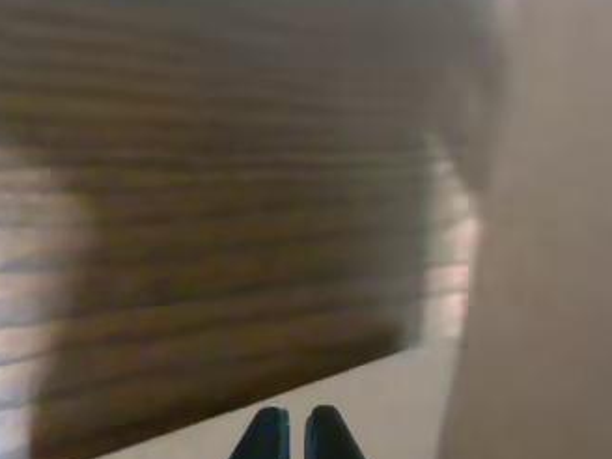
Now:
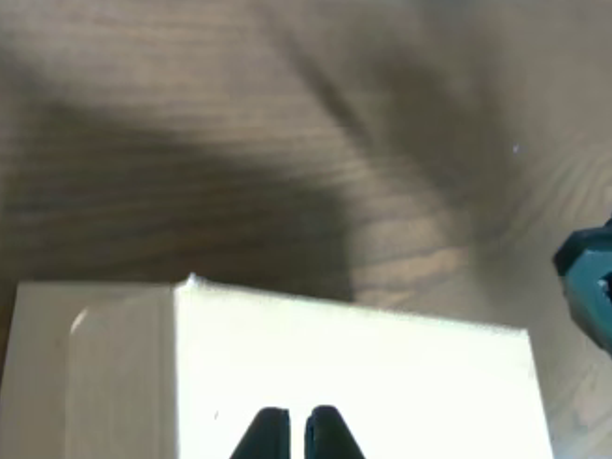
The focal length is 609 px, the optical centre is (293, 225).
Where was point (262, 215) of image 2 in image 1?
[373, 199]
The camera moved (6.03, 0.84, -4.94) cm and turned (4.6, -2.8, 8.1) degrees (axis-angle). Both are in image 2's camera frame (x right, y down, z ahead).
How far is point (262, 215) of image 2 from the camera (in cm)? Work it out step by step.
In image 1: (373, 199)
Lens distortion: small
With the camera's turn undone = (373, 199) rotated by (-4.6, 2.8, -8.1) degrees = (402, 235)
Parallax in x = 402 - 262 = 140 px
Pixels from centre = 402 - 293 = 109 px
Depth = (focal length * move right - pixels from centre * move ahead) / parallax = (609 * 6.03 - 109 * (-4.94)) / 140 = (3672.27 - (-538.46)) / 140 = 4210.73 / 140 = 30.1 cm
